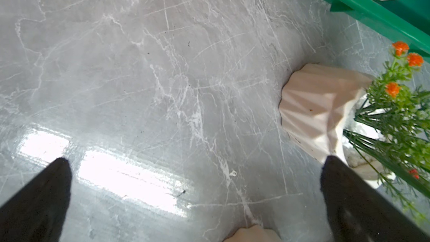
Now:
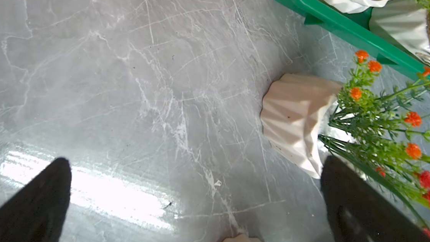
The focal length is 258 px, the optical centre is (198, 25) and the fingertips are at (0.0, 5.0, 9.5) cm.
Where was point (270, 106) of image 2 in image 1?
[290, 97]
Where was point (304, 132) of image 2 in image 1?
[328, 127]
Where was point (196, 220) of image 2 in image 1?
[210, 209]
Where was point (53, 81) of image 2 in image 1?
[67, 65]
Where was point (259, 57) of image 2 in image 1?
[280, 45]
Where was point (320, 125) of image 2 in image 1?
[345, 120]
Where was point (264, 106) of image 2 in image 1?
[284, 97]
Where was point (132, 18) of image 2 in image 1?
[146, 2]
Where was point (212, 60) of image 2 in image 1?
[230, 47]
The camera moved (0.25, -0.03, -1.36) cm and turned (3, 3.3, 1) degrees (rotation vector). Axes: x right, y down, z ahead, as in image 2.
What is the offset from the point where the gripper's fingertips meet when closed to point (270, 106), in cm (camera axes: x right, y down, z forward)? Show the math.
Match in image 1: (290, 97)
Lens distortion: small
With the camera's turn undone = (290, 97) rotated by (-3, -3.3, -1) degrees = (276, 109)
Shift in x = 276 − 270 = 6 px, too small to triangulate
Depth ≈ 27.9 cm
Right of the camera ≈ 7.8 cm
Down from the camera ≈ 8.2 cm
Offset = (right, down, depth) − fingertips = (7.8, 8.2, 27.9) − (0.0, 5.0, 9.5) = (7.8, 3.2, 18.4) cm
Between the fingers? no
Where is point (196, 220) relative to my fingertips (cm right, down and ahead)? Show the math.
Match in image 1: (210, 209)
Lens distortion: small
With the camera's turn undone = (210, 209) rotated by (-3, -3.3, -1) degrees = (199, 230)
Shift in y = 230 − 220 = 10 px
Pixels from centre = 230 − 25 = 205 px
Depth = (focal length × move down − pixels from centre × move ahead) / shift = (258 × (-0.03) − 205 × (-1.36)) / 10 = (-7.74 − (-278.8)) / 10 = 271.06 / 10 = 27.1 cm
Right of the camera ≈ -0.2 cm
Down from the camera ≈ 19.2 cm
Offset = (right, down, depth) − fingertips = (-0.2, 19.2, 27.1) − (0.0, 5.0, 9.5) = (-0.2, 14.2, 17.6) cm
Between the fingers? no
